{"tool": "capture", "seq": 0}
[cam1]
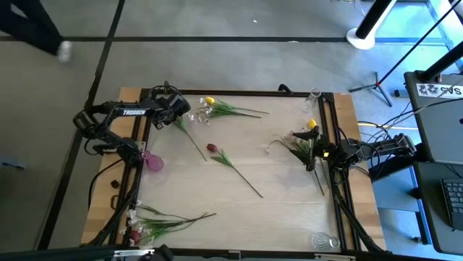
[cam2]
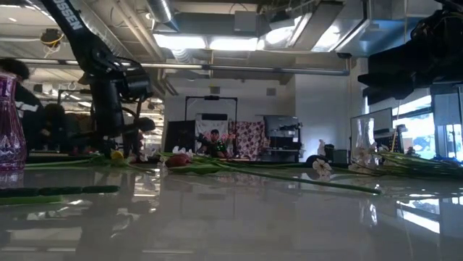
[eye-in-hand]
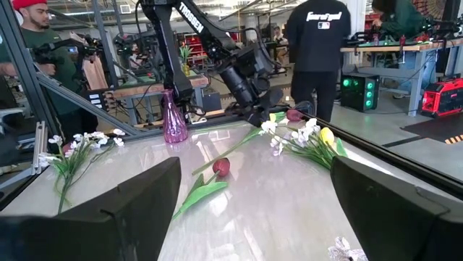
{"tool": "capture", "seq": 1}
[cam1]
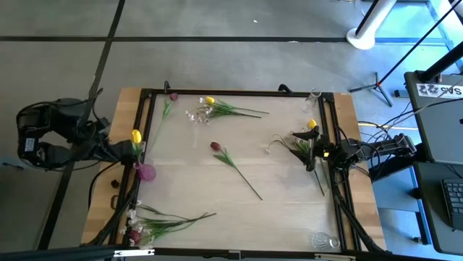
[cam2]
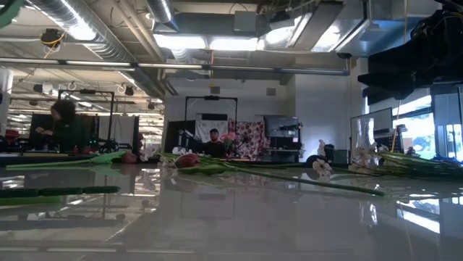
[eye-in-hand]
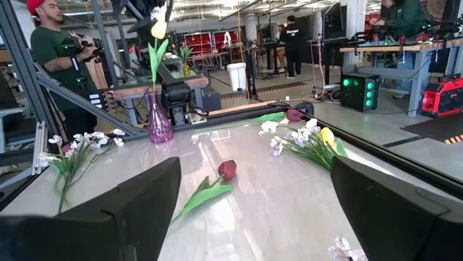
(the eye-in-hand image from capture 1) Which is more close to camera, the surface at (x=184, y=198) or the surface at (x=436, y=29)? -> surface at (x=184, y=198)
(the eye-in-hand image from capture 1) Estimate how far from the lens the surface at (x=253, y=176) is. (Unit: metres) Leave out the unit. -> 0.46
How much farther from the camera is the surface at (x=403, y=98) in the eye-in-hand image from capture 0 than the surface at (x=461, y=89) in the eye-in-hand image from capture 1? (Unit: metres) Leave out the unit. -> 0.85
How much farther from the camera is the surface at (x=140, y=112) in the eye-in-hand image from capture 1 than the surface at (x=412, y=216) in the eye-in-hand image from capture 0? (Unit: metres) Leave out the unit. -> 2.16
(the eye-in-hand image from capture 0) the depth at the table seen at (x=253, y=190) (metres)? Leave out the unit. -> 0.41
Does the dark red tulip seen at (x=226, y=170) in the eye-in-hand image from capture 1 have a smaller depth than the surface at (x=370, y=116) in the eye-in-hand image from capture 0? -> yes
